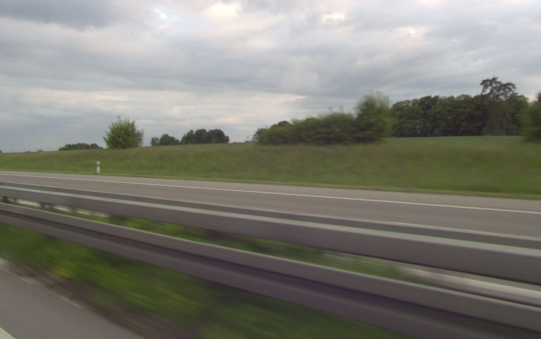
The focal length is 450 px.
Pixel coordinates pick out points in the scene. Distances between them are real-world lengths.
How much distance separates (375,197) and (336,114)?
20.7 metres

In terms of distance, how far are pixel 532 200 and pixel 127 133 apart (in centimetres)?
5138

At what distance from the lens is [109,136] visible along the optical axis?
58892 mm

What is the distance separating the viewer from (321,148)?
110ft

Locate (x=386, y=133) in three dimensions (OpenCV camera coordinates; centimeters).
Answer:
(890, -271, 3437)

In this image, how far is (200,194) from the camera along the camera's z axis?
19.8 meters

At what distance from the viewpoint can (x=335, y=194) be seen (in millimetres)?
18530

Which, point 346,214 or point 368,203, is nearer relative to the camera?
point 346,214

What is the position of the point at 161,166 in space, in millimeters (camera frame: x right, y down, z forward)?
(-9423, -315, 39800)

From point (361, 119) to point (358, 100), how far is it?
1492mm

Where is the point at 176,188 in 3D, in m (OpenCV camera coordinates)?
(-4.86, 0.94, 23.77)

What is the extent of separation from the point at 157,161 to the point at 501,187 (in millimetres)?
31647

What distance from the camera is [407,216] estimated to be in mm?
12104

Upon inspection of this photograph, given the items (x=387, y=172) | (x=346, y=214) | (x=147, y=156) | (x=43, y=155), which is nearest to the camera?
(x=346, y=214)

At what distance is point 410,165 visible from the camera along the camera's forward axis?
25.0m

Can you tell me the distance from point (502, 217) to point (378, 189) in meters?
8.29

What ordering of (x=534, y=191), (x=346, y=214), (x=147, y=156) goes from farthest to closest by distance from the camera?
(x=147, y=156) → (x=534, y=191) → (x=346, y=214)

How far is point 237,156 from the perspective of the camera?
123ft

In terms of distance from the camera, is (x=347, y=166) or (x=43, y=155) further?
(x=43, y=155)

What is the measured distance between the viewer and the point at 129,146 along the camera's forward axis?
190 ft

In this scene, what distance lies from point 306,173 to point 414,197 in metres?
11.2

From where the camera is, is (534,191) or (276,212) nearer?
(276,212)

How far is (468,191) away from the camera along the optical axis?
18782mm
